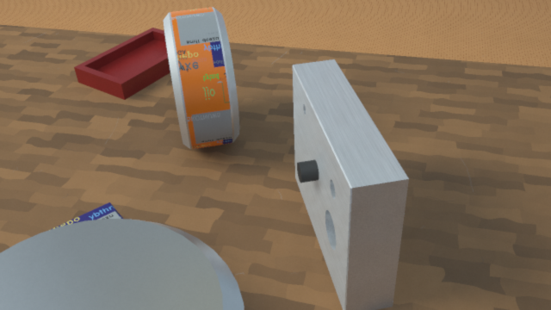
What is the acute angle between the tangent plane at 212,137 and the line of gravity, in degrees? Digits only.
28
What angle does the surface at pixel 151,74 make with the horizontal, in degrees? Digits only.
90
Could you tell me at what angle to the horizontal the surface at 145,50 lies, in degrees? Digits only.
1
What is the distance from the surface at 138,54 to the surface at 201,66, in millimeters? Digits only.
179
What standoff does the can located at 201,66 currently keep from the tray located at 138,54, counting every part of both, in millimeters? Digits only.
49
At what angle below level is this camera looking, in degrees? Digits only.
36
